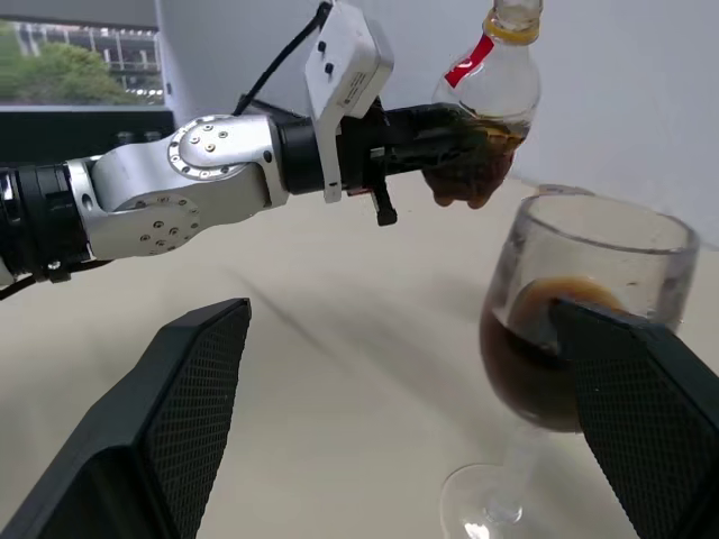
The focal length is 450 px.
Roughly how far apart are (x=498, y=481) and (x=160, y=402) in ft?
0.720

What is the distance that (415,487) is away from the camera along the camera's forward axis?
226 millimetres

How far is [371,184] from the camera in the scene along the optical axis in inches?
11.13

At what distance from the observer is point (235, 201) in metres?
0.260

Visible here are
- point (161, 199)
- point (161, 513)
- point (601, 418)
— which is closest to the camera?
point (161, 513)

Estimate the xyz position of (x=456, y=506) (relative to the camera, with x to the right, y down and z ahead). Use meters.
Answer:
(0.051, 0.118, 0.220)

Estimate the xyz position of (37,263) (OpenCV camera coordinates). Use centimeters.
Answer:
(-16.7, -0.4, 23.3)

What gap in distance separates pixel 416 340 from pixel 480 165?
13.4 centimetres

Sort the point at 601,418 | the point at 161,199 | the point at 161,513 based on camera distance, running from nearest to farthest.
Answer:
the point at 161,513 → the point at 601,418 → the point at 161,199

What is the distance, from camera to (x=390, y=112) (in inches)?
10.91

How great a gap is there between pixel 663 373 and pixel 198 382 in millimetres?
73

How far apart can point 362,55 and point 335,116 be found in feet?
0.110

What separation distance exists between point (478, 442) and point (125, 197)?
23.6 cm

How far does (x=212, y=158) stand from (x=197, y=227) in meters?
0.042

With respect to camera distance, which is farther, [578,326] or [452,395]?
[452,395]

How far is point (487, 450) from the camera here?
0.817ft

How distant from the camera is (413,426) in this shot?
0.262 metres

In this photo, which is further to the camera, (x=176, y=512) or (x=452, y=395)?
(x=452, y=395)

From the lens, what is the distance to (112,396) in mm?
63

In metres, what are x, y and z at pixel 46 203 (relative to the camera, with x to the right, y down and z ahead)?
(-0.158, -0.034, 0.226)

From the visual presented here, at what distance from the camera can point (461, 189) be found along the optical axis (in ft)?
1.038

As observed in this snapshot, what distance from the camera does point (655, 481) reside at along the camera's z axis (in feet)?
0.223

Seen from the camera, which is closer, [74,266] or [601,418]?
[601,418]
